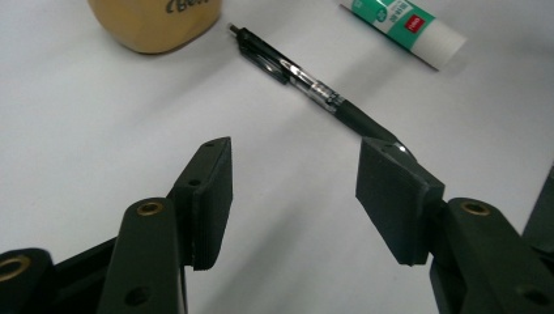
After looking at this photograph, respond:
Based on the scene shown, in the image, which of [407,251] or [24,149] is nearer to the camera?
[407,251]

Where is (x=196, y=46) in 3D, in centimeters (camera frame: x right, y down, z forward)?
(-5.5, -7.6, 19.3)

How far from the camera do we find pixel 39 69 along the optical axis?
0.563ft

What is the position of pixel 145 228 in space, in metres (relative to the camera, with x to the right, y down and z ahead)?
(-0.029, 0.016, 0.063)

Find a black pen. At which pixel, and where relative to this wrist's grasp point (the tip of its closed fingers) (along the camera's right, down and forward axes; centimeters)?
(314,92), offset (1.3, -4.8, 6.2)

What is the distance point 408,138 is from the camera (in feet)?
0.58

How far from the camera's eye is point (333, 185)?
0.514 feet

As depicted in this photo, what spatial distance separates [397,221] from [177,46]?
0.582ft

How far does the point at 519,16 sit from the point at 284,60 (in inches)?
9.05

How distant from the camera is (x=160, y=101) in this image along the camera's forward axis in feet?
0.56

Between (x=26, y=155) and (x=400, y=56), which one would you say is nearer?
(x=26, y=155)

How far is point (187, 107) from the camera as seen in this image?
0.17 meters

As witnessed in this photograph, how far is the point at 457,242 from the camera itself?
0.06 meters

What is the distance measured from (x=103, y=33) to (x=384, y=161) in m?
0.20

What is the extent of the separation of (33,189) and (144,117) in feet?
0.21

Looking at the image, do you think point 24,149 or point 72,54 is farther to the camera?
point 72,54

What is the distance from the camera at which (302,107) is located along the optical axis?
17.9 cm

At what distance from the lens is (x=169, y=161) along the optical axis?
15.3cm
